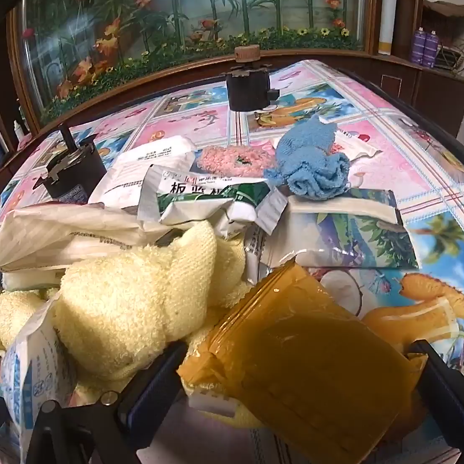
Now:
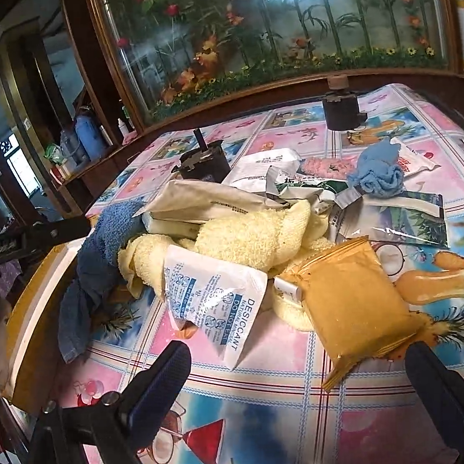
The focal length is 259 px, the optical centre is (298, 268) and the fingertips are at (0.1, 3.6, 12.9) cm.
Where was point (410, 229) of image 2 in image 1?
[365, 247]
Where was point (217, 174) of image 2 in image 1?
[89, 183]
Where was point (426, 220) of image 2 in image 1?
[384, 230]
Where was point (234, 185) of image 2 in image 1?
[105, 199]
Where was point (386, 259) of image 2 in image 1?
[337, 295]
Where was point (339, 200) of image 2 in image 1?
[263, 219]
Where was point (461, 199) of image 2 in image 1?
[418, 196]
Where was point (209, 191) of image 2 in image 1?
[62, 221]
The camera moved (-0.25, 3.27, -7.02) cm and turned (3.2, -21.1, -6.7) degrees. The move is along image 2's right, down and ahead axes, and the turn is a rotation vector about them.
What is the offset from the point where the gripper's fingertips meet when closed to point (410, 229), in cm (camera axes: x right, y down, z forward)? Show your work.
Match in image 1: (365, 247)
Lens distortion: too large to triangulate
Estimated depth: about 18.4 cm
Right of the camera: about 8.6 cm
Down from the camera: about -3.0 cm
From the fingertips = (right, down, depth) - fingertips = (8.6, -3.0, 18.4) - (0.1, 3.6, 12.9) = (8.5, -6.6, 5.5) cm
Between the fingers? no
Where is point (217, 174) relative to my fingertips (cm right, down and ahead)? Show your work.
Match in image 1: (89, 183)
Lens distortion: too large to triangulate
Estimated depth: about 27.2 cm
Right of the camera: about -9.2 cm
Down from the camera: about -10.6 cm
From the fingertips = (right, down, depth) - fingertips = (-9.2, -10.6, 27.2) - (0.1, 3.6, 12.9) = (-9.3, -14.2, 14.3) cm
Between the fingers? no
